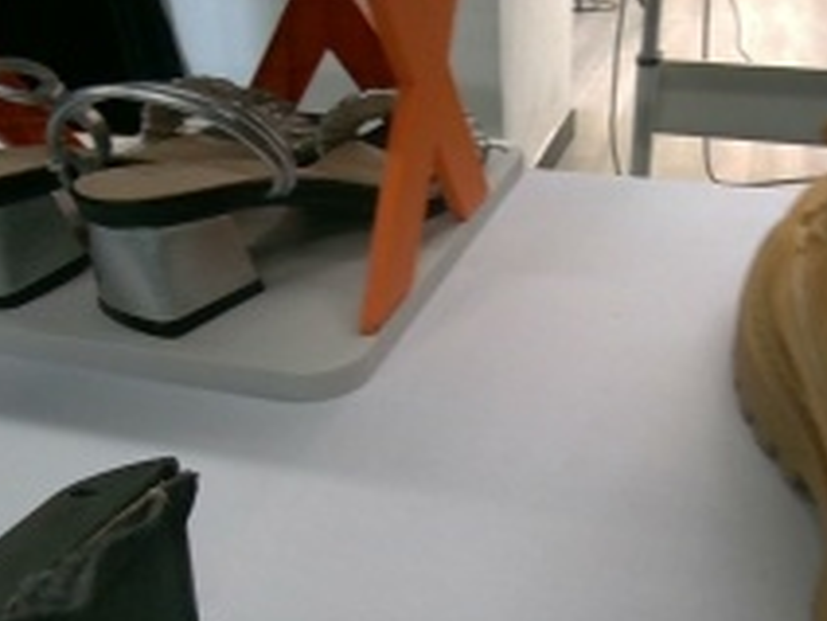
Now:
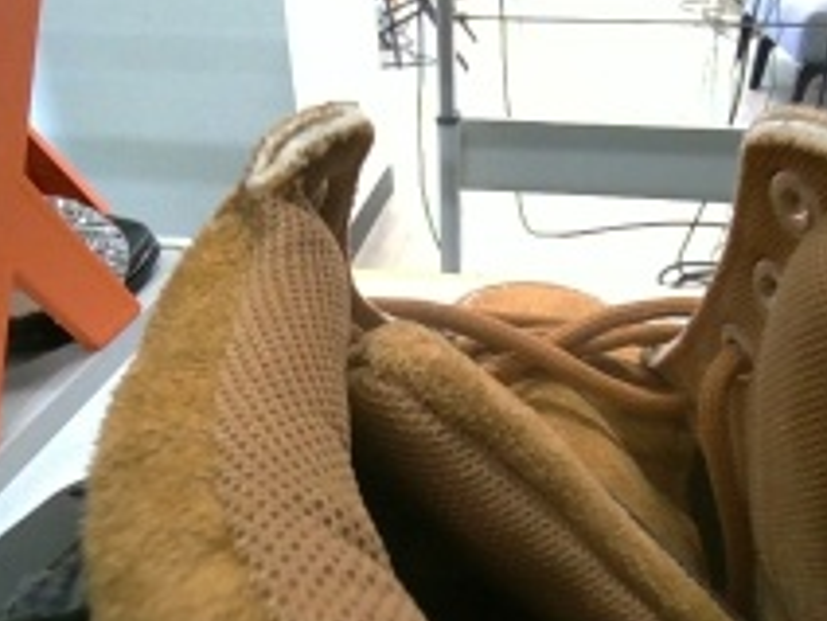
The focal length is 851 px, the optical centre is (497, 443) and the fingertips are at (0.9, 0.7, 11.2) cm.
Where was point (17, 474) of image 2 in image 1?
[421, 309]
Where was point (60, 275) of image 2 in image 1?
[456, 153]
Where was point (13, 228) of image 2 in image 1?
[440, 106]
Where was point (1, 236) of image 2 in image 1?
[435, 111]
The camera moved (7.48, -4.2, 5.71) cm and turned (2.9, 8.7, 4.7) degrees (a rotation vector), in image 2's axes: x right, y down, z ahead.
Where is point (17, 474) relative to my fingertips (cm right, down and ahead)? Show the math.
In image 1: (421, 309)
Lens distortion: small
Without the rotation = (421, 309) rotated by (-2.9, -8.7, -4.7) degrees = (280, 362)
Shift in x = 280 - 17 = 263 px
Pixels from centre = 280 - 497 = -217 px
Depth = (focal length · move right - pixels from centre · move ahead) / shift = (851 · 7.48 - (-217) · 5.71) / 263 = (6365.48 - (-1239.07)) / 263 = 7604.55 / 263 = 28.9 cm
Right of the camera = (x - centre x) · depth / focal length = (17 - 497) · 28.9 / 851 = -16.3 cm
Down from the camera = (y - centre y) · depth / focal length = (474 - 443) · 28.9 / 851 = 1.1 cm
From the fingertips = (right, down, depth) - fingertips = (-16.3, 1.1, 28.9) - (0.9, 0.7, 11.2) = (-17.2, 0.4, 17.7) cm
Is that point where the fingertips would close? no
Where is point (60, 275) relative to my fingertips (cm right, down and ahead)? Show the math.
In image 1: (456, 153)
Lens distortion: small
Without the rotation = (456, 153) rotated by (-2.9, -8.7, -4.7) degrees = (304, 204)
Shift in x = 304 - 60 = 244 px
Pixels from centre = 304 - 497 = -193 px
Depth = (focal length · move right - pixels from centre · move ahead) / shift = (851 · 7.48 - (-193) · 5.71) / 244 = (6365.48 - (-1102.03)) / 244 = 7467.51 / 244 = 30.6 cm
Right of the camera = (x - centre x) · depth / focal length = (60 - 497) · 30.6 / 851 = -15.7 cm
Down from the camera = (y - centre y) · depth / focal length = (275 - 443) · 30.6 / 851 = -6.0 cm
From the fingertips = (right, down, depth) - fingertips = (-15.7, -6.0, 30.6) - (0.9, 0.7, 11.2) = (-16.6, -6.7, 19.4) cm
Is that point where the fingertips would close? no
